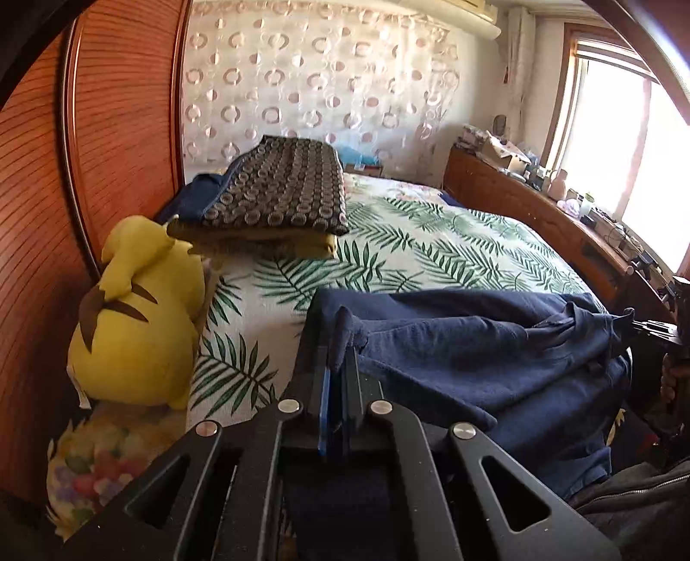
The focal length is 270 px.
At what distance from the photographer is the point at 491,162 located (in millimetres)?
1562

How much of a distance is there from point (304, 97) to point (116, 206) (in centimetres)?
159.2

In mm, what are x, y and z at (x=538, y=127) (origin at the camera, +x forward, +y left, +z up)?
(1332, -1559, 1270)

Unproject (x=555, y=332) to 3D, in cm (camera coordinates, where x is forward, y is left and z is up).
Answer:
(21.2, -23.2, -4.6)

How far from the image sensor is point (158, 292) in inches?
14.62

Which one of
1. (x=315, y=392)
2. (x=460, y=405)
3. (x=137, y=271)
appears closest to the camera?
(x=315, y=392)

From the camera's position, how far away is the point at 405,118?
175.1 centimetres

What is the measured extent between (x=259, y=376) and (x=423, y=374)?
0.118m

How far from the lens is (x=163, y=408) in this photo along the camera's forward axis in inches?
12.57

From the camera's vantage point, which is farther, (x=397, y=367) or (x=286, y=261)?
(x=286, y=261)

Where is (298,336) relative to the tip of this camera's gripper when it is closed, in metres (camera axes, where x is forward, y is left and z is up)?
(0.089, 0.034, -0.004)

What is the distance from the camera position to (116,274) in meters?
0.303

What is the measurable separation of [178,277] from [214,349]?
0.303 metres

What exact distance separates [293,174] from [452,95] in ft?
7.170

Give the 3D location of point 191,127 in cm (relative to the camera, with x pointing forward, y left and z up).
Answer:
(152.3, 112.4, 123.5)

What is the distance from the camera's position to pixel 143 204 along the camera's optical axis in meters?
0.735

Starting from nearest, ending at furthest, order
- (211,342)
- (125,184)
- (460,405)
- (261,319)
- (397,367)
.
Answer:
(460,405)
(397,367)
(211,342)
(261,319)
(125,184)

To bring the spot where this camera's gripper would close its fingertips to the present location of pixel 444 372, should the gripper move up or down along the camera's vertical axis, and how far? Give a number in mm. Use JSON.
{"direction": "down", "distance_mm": 26}

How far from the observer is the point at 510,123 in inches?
60.36

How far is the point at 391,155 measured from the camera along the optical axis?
195.3cm

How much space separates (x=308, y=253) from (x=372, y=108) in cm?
198.0

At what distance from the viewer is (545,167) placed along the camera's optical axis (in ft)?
4.547

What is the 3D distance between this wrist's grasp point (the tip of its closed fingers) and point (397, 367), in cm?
5.9

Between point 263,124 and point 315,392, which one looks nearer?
point 315,392

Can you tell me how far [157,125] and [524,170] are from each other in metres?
2.207

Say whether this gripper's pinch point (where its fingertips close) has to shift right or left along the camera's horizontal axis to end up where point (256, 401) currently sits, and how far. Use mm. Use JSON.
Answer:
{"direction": "left", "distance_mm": 57}

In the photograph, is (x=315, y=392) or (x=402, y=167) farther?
(x=402, y=167)
